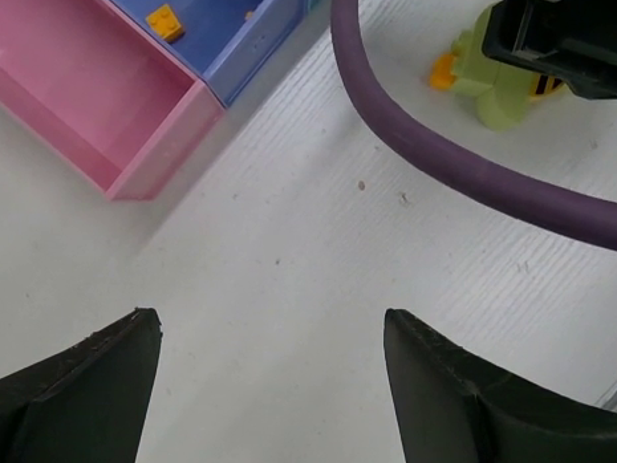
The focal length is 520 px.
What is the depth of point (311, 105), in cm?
31.7
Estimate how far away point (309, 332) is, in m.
0.332
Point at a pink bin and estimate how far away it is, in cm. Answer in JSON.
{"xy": [16, 20], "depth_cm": 31.3}
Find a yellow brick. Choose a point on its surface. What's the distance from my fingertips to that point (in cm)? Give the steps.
Where the fingertips would meet: at (267, 320), depth ≈ 14.9 cm
Yellow brick: at (165, 23), depth ≈ 30.3 cm
Forward = object depth - fingertip depth = 30.3 - 14.9 = 15.4 cm
Right of the fingertips ≈ -6.6 cm
Down from the fingertips ≈ -15.7 cm
Total distance = √(forward² + right² + down²) = √(15.4² + (-6.6)² + (-15.7)²) = 23.0 cm
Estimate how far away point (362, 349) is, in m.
0.333
